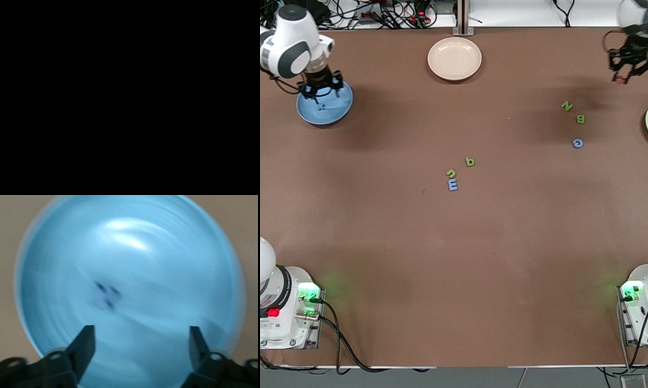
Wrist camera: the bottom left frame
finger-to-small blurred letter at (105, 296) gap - 2 inches
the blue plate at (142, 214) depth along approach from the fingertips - 1 inch
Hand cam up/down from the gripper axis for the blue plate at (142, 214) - up
